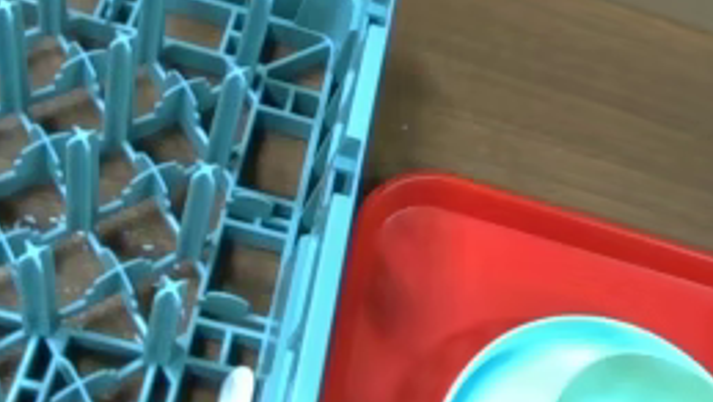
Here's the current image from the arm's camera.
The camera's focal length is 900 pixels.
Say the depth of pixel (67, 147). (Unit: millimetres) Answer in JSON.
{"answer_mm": 398}

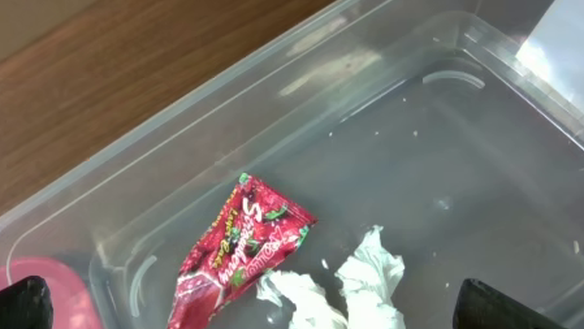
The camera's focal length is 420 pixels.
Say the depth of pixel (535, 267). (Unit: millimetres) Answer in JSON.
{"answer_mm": 245}

